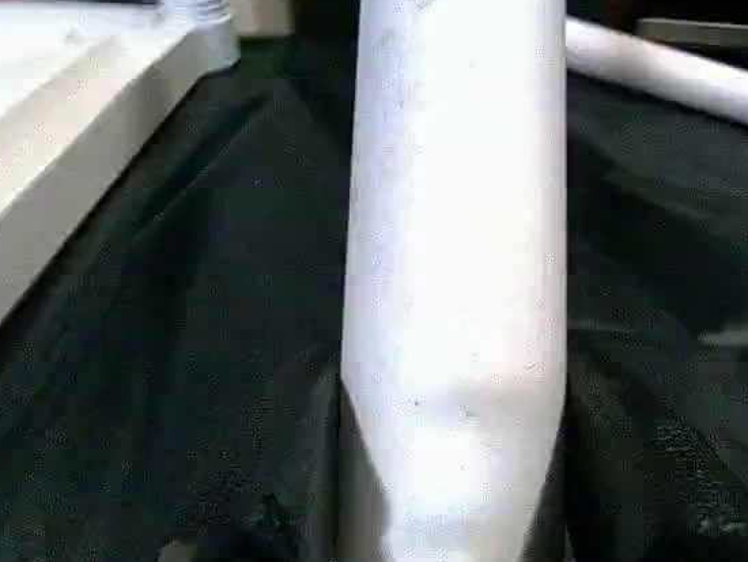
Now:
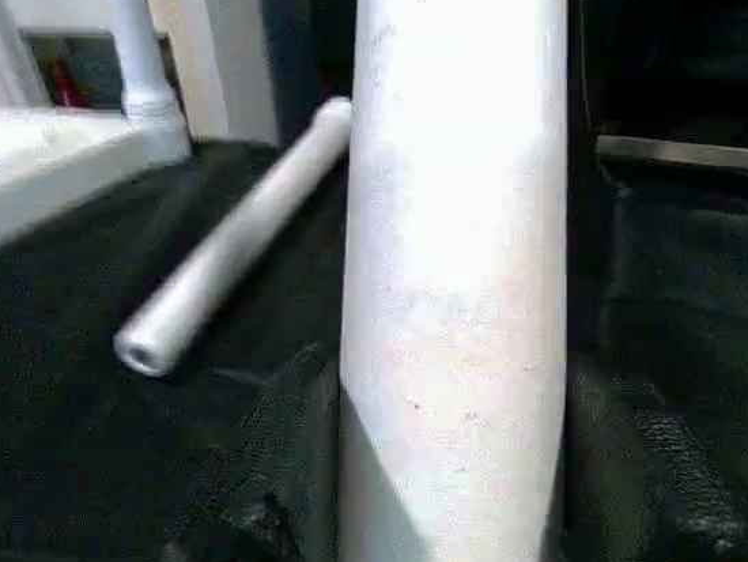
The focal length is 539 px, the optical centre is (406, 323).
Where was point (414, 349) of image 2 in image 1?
moved
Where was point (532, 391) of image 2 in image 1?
moved
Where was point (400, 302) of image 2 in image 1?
moved
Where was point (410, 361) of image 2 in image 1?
moved
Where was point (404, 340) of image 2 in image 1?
moved
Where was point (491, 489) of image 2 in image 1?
moved
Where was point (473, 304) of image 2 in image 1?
moved
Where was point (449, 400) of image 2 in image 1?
moved
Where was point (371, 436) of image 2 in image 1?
moved
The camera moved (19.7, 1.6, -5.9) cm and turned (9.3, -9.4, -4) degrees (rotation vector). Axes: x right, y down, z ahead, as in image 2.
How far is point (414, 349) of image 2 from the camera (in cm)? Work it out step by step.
In image 1: it moved, so can't triangulate
Depth by eye: about 8.4 cm
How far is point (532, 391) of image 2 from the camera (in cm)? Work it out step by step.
In image 1: it moved, so can't triangulate
Depth by eye: about 8.6 cm
